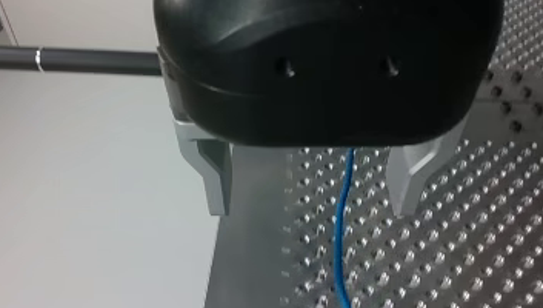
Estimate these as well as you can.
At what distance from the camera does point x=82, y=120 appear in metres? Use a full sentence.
From where the picture was taken, point x=82, y=120 is about 0.482 metres away.
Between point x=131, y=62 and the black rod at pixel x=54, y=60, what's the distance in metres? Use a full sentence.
The segment joining point x=131, y=62 and the black rod at pixel x=54, y=60 has a length of 0.092 metres.
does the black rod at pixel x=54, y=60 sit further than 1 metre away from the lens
No
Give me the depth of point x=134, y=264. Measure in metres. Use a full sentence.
Along the camera's viewing axis, point x=134, y=264 is 0.325 metres out.
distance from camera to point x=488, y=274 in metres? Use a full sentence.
The estimated depth of point x=488, y=274 from the camera is 0.303 metres.
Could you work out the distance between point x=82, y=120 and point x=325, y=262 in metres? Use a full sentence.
distance from point x=82, y=120 to point x=325, y=262 is roughly 0.305 metres
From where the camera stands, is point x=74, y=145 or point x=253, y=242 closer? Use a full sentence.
In the comparison between point x=74, y=145 and point x=253, y=242, the closer to the camera is point x=253, y=242.
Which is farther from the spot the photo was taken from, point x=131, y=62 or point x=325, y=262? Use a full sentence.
Depth comparison of point x=131, y=62 and point x=325, y=262: the farther is point x=131, y=62.
